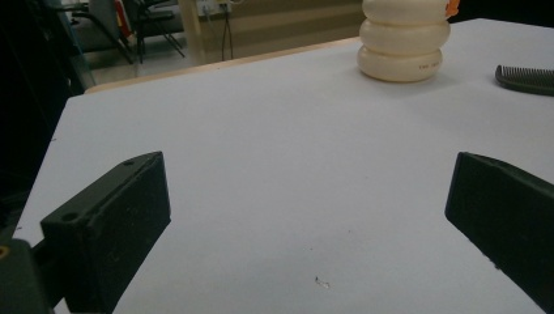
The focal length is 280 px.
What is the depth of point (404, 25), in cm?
31.0
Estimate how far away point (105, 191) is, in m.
0.067
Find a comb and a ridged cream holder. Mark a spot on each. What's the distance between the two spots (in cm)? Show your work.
Comb: at (525, 80), depth ≈ 31.9 cm
Ridged cream holder: at (404, 29), depth ≈ 31.3 cm
Difference in the image plane ≈ 15.1 cm
Depth difference = 31.9 - 31.3 = 0.6 cm
Distance = √(difference in the image plane² + depth difference²) = √(15.1² + 0.6²) = 15.1 cm
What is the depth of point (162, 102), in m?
0.342
